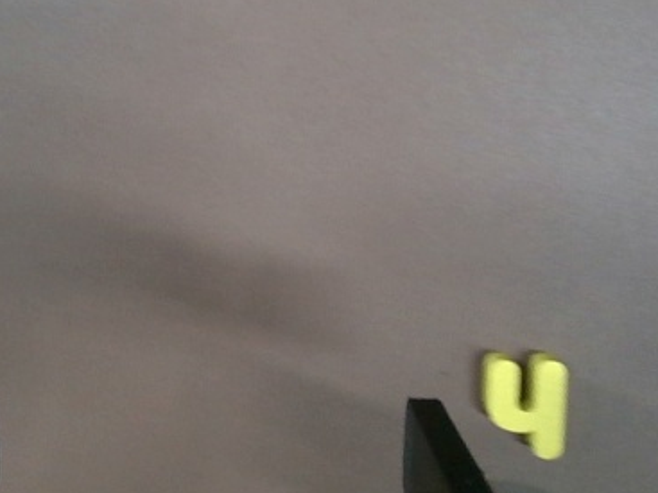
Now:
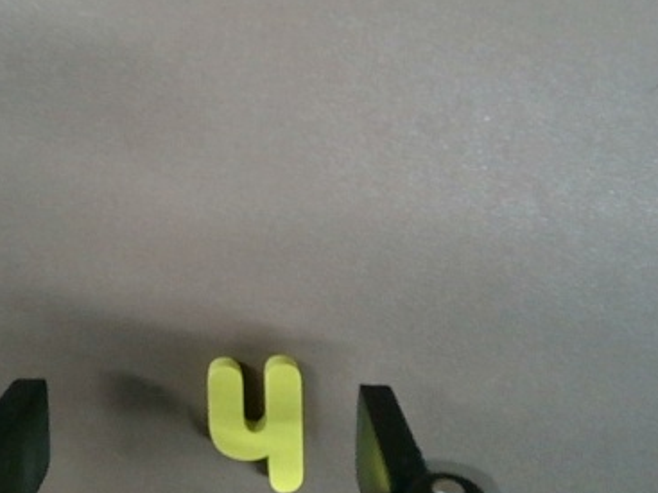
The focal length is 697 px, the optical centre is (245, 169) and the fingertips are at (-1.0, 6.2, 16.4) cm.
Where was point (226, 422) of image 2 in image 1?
[504, 402]
